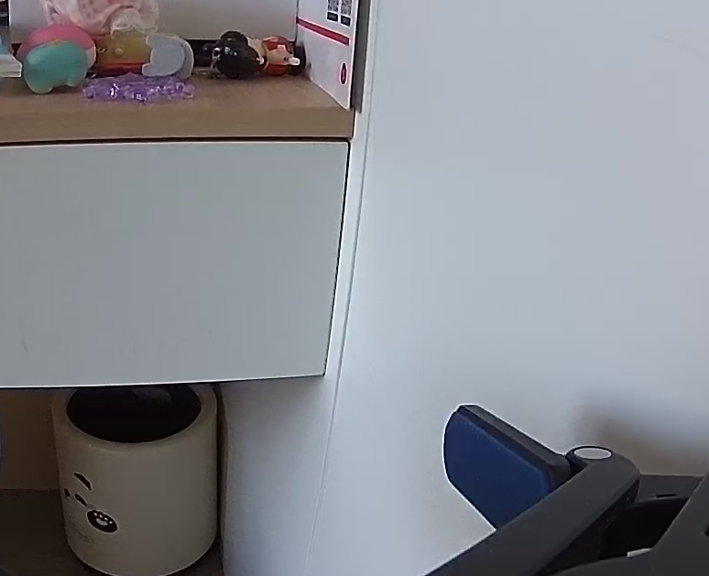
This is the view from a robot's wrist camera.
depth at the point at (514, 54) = 21.8 centimeters
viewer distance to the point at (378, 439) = 35.9 centimeters
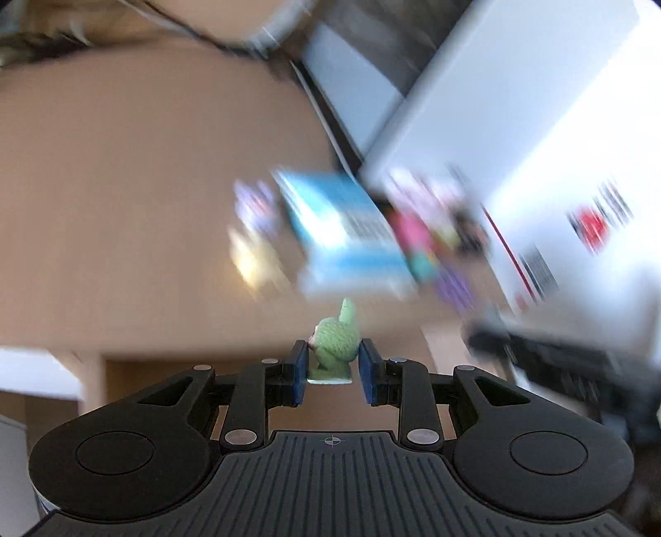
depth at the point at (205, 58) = 40.7 centimeters
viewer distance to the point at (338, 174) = 34.7 centimeters
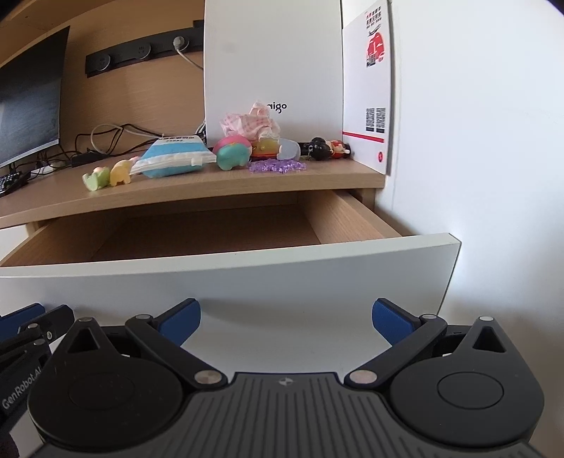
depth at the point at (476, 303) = 15.3 centimeters
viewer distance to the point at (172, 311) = 10.3 centimeters
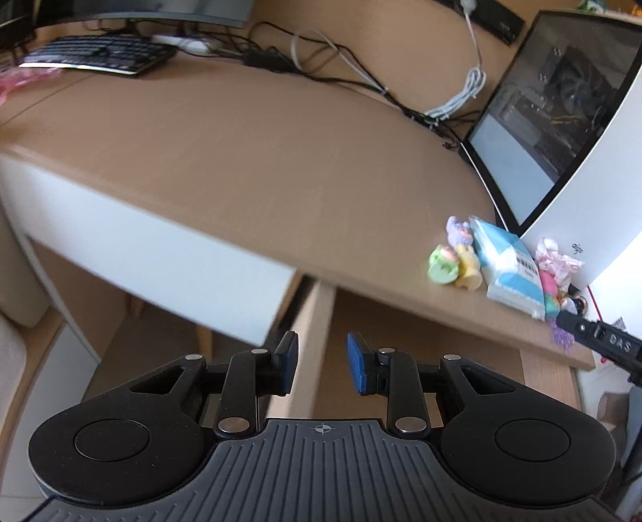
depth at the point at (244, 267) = 23.0 centimeters
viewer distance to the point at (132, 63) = 32.8 centimeters
